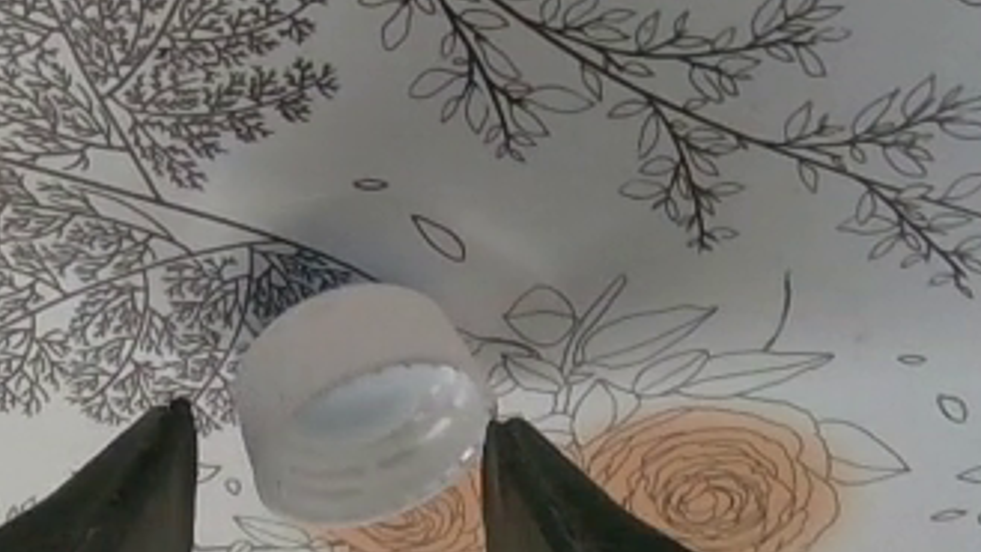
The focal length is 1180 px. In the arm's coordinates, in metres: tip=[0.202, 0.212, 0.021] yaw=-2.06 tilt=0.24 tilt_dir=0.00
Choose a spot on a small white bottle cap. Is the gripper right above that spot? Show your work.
Small white bottle cap: at (353, 401)
Going straight down, the gripper lands at: (338, 435)
Gap right in the picture: about 0.002 m
Gap up in the picture: about 0.010 m
Picture right, in the arm's axes = (cos(yaw), sin(yaw)) = (cos(-2.06), sin(-2.06)) = (-0.470, -0.883)
Picture up, in the arm's axes = (-sin(yaw), cos(yaw)) = (0.883, -0.470)
Move = gap right * picture right + gap up * picture up = 0.002 * (-0.470, -0.883) + 0.010 * (0.883, -0.470) = (0.008, -0.006) m
Goal = tip + move = (0.202, 0.212) + (0.008, -0.006) = (0.210, 0.206) m
Length of the move = sqrt(0.008^2 + (-0.006)^2) = 0.010 m
Lined up (within 0.02 m)? 0.010 < 0.02, so yes
